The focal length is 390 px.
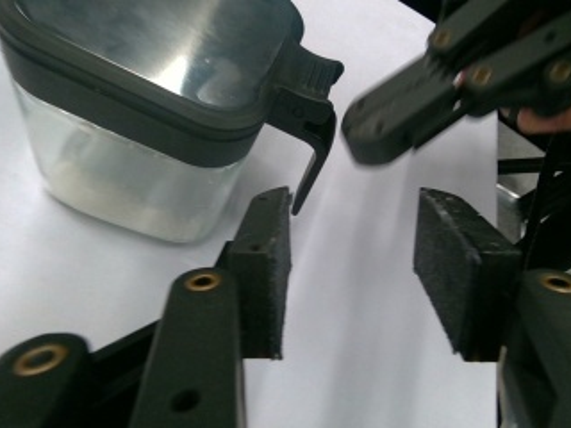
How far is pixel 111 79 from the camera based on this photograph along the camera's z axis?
0.100 m

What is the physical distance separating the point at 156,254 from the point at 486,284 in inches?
5.41

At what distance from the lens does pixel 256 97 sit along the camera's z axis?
11.3cm

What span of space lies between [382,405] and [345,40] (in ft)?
0.805

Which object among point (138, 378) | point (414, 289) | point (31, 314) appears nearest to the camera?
point (138, 378)

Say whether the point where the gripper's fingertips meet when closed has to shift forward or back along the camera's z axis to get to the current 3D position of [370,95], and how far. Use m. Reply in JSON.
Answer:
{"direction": "forward", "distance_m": 0.020}

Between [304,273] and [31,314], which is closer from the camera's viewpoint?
[31,314]

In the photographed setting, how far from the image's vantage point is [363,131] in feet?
0.406

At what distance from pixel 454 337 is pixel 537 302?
0.023 metres

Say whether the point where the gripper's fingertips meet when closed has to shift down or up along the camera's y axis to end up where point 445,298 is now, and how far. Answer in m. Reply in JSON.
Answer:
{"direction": "down", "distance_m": 0.017}

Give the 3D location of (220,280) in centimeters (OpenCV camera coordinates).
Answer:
(-1.2, 1.2, 7.3)

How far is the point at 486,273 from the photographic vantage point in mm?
70

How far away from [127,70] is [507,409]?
4.51 inches

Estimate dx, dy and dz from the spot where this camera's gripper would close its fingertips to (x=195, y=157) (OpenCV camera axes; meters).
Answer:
(-0.044, -0.018, 0.004)

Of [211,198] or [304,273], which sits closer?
[211,198]

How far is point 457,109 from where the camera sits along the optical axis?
0.126 metres

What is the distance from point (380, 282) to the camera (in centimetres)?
20.3

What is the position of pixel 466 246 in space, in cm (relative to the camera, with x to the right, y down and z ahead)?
(3.6, 0.6, 7.3)

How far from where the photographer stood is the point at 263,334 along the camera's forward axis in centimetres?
7.8

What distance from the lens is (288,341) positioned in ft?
0.571

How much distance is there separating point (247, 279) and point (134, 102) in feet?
0.191

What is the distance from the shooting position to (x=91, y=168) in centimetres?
13.8

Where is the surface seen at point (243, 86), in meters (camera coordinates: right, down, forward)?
(-0.012, -0.037, 0.114)

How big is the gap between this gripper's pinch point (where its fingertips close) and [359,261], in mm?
99

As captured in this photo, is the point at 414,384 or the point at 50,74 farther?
the point at 414,384

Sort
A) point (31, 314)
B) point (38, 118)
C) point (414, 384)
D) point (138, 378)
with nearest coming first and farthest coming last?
point (138, 378), point (38, 118), point (31, 314), point (414, 384)
